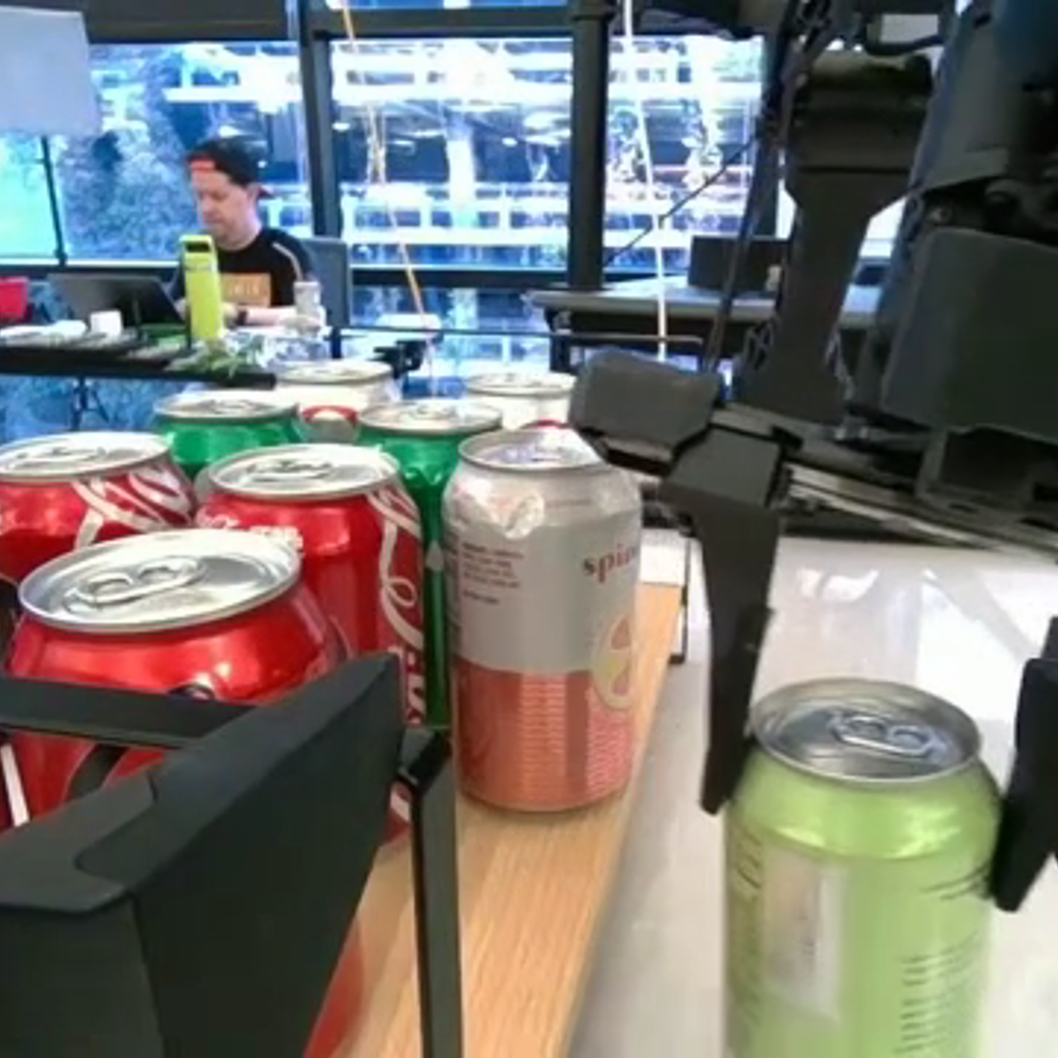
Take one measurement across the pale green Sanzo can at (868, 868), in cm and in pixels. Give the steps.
Real span ≈ 5.8 cm
Endpoints: (727, 868), (985, 868)
Apparent span = 985 − 727 = 258 px
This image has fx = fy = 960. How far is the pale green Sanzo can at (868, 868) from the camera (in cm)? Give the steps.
Depth = focal length × real span / apparent span = 960 × 5.8 / 258 = 21.6 cm
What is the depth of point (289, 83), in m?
3.092
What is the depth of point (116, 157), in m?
3.207
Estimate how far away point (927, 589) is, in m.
0.643
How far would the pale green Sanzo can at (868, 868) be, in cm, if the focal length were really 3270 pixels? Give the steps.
Depth = focal length × real span / apparent span = 3270 × 5.8 / 258 = 73.5 cm
